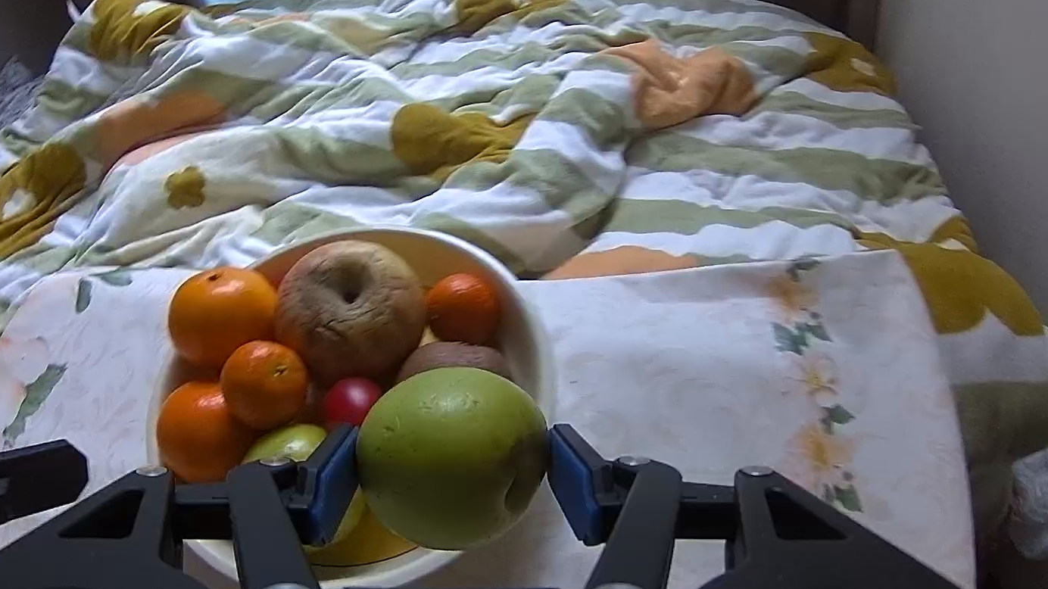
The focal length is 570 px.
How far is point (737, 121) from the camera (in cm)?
65.8
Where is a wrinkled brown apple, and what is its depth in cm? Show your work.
Location: (351, 302)
Edge pixels: (302, 257), (399, 365)
Size in the image = √((399 − 302)² + (365 − 257)²) = 145 px
Real size ≈ 6.5 cm
Depth = focal length × real size ÷ size in the image = 570 × 6.5 ÷ 145 = 25.6 cm
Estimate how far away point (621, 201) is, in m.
0.602
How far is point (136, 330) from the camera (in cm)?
32.8
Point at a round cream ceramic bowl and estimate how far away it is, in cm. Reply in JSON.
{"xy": [435, 253], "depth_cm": 29.1}
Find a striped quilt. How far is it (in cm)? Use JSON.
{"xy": [621, 124], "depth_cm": 63.5}
